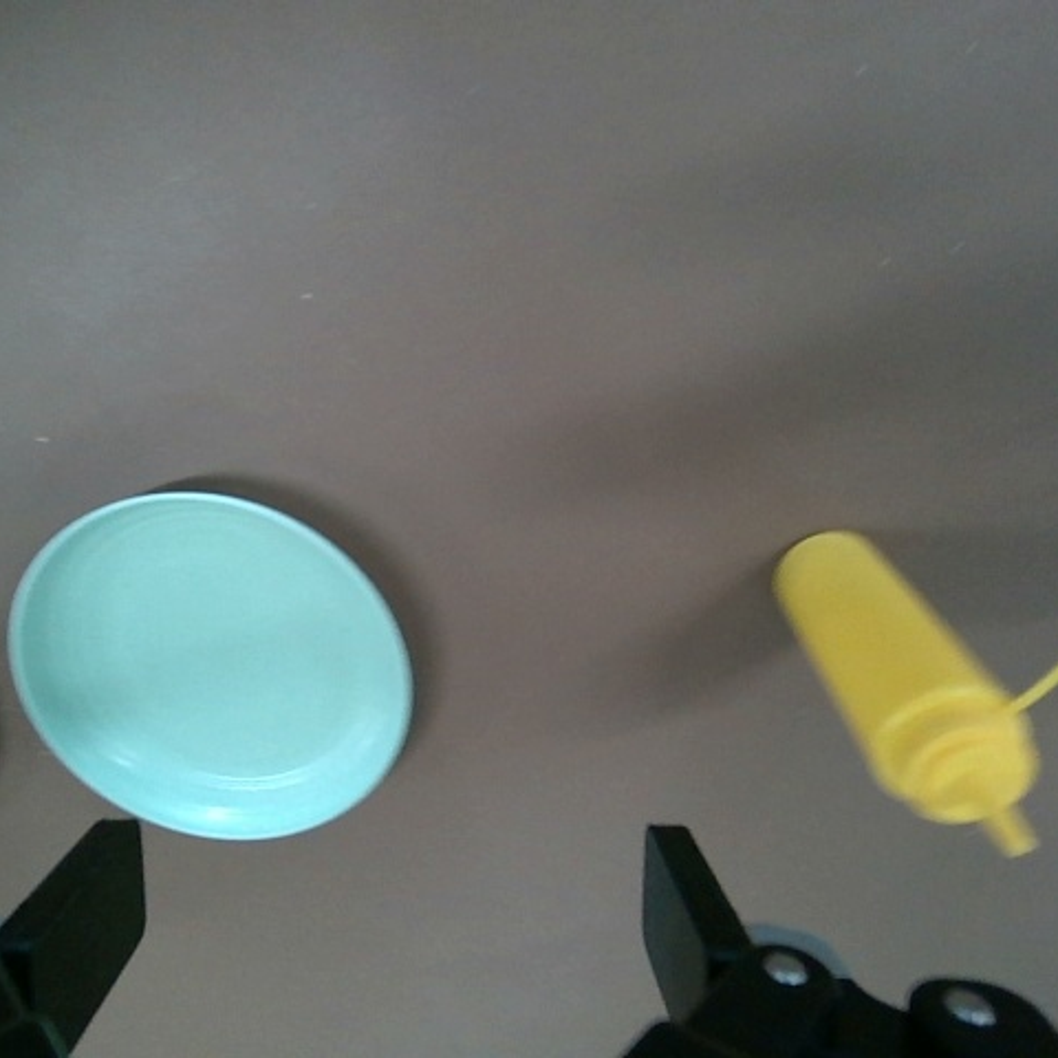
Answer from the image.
The blue plate located at (212,662) has a width of 199 mm.
Of the blue plate located at (212,662) and the yellow squeeze bottle located at (935,726), the camera is closer to the yellow squeeze bottle.
